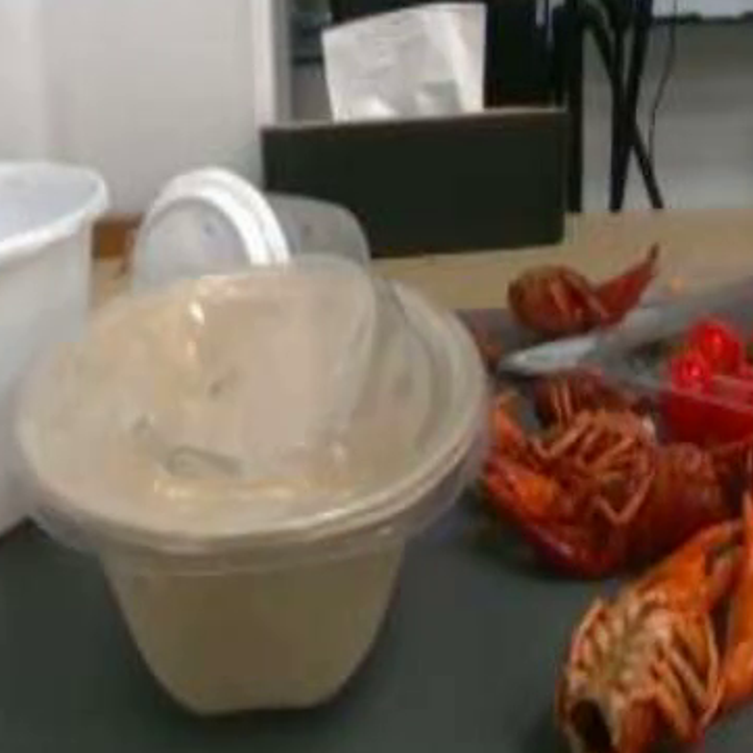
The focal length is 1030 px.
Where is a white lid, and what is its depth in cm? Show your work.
Location: (211, 222)
Edge pixels: (136, 235), (272, 210)
Span in the image = sqrt((272 - 136)**2 + (235 - 210)**2) = 138 px
True span ~ 6.8 cm
Distance from the camera = focal length * true span / span in the image = 1030 * 6.8 / 138 = 50.8 cm
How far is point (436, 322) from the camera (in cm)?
35.1
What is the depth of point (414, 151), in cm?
73.8
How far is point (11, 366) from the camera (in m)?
0.373
